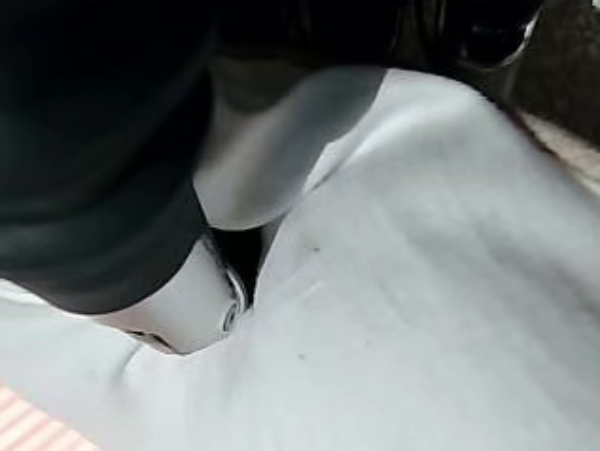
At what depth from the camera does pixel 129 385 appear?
0.12 meters

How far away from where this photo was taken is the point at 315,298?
0.304 feet

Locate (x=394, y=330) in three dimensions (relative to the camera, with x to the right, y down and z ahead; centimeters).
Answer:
(1.3, 1.5, 8.4)

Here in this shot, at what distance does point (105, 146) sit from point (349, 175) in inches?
1.71

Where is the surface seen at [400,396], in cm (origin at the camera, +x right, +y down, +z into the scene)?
(1.4, 2.3, 8.1)

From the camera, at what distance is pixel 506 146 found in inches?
3.42

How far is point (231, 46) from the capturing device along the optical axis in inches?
3.38

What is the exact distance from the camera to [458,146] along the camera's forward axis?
88mm

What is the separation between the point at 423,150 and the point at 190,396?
60 mm

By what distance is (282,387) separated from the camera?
0.301ft

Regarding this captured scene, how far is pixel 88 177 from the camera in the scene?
0.06m

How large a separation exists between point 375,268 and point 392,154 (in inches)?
0.66

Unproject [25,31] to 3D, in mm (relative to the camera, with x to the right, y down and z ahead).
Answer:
(-22, -15, 50)

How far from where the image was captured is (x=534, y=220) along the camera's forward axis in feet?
0.27

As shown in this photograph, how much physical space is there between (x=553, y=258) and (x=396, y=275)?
2.0cm

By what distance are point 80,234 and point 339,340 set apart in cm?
4.0

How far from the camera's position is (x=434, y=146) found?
0.294ft
